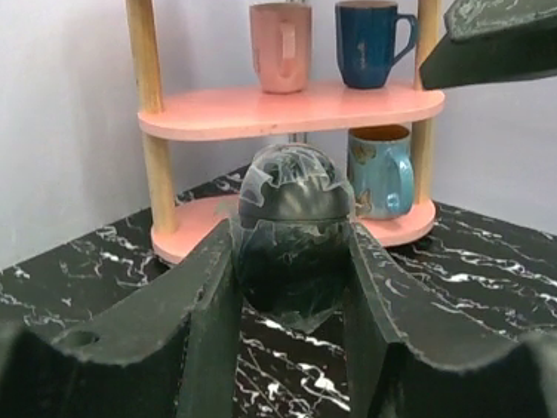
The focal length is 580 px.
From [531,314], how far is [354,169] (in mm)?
280

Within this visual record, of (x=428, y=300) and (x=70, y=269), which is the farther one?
(x=70, y=269)

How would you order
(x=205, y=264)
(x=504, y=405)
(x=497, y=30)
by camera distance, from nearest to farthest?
(x=504, y=405) → (x=205, y=264) → (x=497, y=30)

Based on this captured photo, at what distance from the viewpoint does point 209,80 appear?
937 mm

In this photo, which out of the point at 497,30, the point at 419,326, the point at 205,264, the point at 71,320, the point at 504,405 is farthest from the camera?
the point at 71,320

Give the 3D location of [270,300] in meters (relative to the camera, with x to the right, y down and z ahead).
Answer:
(-0.002, 0.018, 0.120)

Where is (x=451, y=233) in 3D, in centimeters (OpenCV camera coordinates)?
(24.3, 3.4, 80.8)

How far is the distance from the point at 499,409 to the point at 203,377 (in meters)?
0.05

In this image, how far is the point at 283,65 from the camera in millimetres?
733

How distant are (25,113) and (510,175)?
2.261 feet

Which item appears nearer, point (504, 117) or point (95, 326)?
point (95, 326)

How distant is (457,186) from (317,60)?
0.33 meters

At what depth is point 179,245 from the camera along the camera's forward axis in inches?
29.41

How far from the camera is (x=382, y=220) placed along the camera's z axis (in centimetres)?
78.1

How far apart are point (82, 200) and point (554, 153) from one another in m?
0.68

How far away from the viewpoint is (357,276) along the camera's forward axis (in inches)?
4.24

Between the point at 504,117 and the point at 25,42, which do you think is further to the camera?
the point at 504,117

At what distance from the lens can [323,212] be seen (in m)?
0.12

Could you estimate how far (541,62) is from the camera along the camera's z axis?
27.8cm

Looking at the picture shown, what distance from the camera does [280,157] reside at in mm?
130

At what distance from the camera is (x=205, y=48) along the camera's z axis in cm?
90.9

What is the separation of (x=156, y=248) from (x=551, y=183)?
0.57m

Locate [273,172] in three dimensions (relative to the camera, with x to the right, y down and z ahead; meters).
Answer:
(-0.001, -0.008, 0.127)
